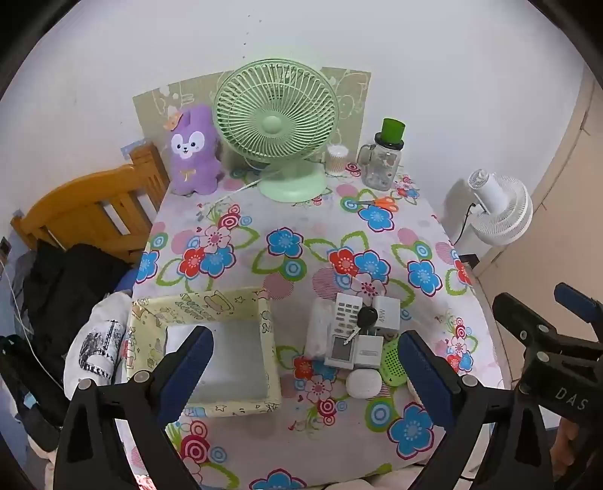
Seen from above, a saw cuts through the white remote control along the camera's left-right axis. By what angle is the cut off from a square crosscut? 11°
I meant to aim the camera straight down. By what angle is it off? 38°
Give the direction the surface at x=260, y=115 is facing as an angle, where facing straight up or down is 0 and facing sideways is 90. 88°
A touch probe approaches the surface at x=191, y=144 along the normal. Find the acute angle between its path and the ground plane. 33°
